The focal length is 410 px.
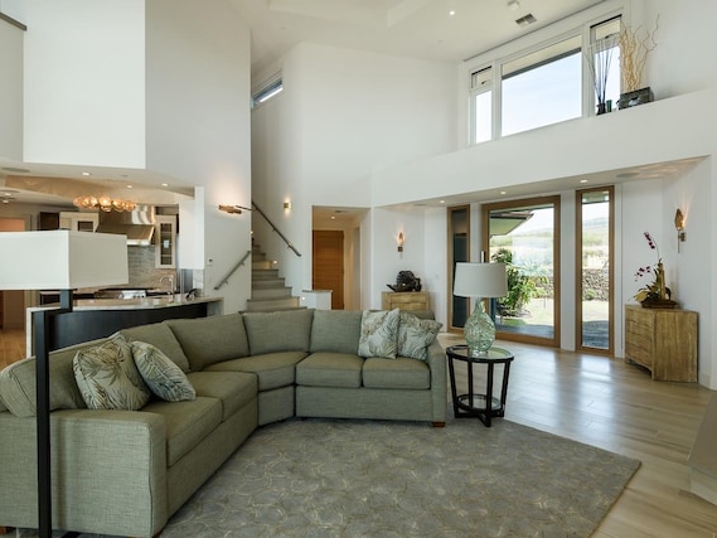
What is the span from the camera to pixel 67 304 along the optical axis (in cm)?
218

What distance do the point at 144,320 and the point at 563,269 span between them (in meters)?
6.54

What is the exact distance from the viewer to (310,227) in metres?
8.21

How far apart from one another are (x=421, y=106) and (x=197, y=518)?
842 cm

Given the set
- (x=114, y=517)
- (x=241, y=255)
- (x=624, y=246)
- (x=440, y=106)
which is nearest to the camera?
(x=114, y=517)

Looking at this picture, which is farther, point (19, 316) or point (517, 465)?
point (19, 316)

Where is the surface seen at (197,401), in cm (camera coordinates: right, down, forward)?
(-109, 89, 280)

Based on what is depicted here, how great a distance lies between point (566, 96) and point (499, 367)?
4.93 m

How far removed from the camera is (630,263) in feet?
20.3

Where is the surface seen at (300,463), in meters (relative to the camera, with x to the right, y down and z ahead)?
(-0.41, 1.39, 2.96)

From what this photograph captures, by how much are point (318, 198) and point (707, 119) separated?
5.98m

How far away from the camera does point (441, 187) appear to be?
285 inches

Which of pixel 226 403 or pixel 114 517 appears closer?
pixel 114 517

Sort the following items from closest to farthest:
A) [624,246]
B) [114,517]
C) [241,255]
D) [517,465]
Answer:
[114,517], [517,465], [624,246], [241,255]

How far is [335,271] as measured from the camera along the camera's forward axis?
436 inches

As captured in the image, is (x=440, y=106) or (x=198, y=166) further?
(x=440, y=106)

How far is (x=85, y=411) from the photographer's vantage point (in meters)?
2.31

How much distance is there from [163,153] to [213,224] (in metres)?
1.48

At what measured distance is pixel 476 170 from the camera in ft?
22.0

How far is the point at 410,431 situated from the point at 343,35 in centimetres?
746

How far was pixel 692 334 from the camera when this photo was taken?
15.9 feet

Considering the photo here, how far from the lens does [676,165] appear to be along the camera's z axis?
505cm

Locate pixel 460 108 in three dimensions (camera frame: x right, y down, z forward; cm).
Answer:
(222, -348, 892)
